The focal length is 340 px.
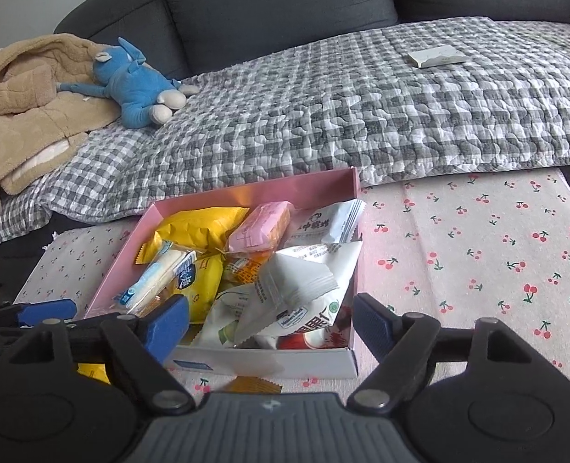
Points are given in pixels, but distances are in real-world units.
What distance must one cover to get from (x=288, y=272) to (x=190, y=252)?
0.517 ft

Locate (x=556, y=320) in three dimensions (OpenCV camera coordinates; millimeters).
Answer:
(208, 70, 193)

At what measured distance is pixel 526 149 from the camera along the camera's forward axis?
301 millimetres

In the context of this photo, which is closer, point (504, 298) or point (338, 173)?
point (504, 298)

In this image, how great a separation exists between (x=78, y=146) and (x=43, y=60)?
0.388 meters

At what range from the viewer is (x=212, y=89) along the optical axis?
27.10 inches

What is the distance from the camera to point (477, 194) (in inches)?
12.46

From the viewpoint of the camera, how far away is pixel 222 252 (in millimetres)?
324

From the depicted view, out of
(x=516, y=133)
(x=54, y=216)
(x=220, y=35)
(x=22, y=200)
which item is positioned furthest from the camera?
(x=220, y=35)

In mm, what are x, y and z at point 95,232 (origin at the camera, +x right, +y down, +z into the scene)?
(-305, 3, 490)

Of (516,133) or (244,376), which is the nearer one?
(244,376)

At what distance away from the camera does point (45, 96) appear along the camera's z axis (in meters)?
0.695

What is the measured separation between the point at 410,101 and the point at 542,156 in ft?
0.555

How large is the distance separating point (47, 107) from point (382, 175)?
829mm

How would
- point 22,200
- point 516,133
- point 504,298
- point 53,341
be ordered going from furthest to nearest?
point 22,200 → point 516,133 → point 504,298 → point 53,341

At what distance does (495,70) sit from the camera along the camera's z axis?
1.138 feet

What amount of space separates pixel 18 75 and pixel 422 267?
40.65 inches

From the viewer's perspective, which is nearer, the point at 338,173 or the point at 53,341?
the point at 53,341

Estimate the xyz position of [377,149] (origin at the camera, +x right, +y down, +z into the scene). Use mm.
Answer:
(102, -88, 355)

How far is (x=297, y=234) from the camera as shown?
0.304 metres

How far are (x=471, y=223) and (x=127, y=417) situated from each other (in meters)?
0.320

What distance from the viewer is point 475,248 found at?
0.270m

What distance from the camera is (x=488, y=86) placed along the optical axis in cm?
33.1
